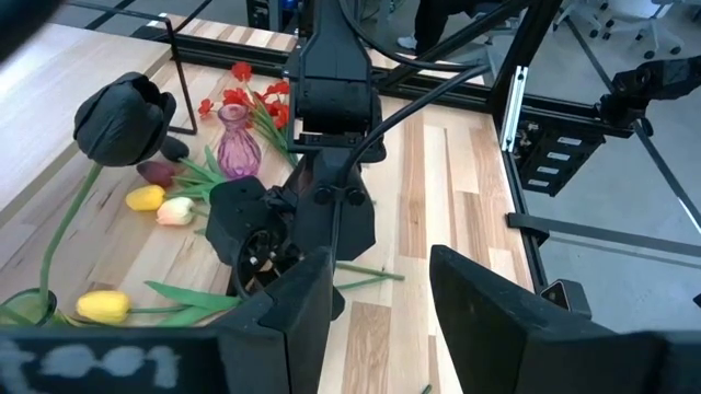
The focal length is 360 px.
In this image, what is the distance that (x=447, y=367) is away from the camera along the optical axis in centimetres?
38.1

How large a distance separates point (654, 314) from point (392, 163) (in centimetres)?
156.6

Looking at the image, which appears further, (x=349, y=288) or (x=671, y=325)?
(x=671, y=325)

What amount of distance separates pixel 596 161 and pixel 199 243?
2.360m

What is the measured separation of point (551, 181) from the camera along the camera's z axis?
0.803 meters

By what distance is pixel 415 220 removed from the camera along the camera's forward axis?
1.676ft

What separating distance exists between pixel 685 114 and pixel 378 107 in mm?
3392

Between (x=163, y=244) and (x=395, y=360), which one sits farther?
(x=163, y=244)

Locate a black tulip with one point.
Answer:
[122,118]

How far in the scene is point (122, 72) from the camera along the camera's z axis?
0.412m

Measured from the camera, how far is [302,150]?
0.933 ft

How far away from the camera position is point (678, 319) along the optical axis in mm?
1452

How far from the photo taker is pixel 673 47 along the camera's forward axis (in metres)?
3.091

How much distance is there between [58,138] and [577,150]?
0.854 metres

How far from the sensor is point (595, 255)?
1.629m

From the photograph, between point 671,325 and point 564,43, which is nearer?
point 671,325

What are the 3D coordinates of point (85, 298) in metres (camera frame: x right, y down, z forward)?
(-0.271, 0.100, 0.356)

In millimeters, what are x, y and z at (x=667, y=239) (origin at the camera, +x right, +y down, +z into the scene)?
(1575, 194, 1754)
